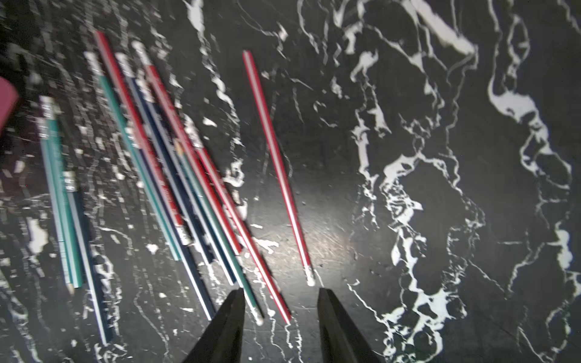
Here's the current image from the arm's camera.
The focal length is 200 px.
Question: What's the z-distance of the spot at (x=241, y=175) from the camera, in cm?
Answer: 17.9 centimetres

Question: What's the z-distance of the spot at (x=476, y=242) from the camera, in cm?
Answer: 15.8 centimetres

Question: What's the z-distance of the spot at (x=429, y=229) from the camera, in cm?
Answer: 16.2 centimetres

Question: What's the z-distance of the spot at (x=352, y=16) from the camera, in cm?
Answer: 14.5 centimetres

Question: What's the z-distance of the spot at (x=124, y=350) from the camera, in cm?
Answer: 24.0 centimetres

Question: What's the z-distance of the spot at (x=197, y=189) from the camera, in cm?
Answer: 18.1 centimetres

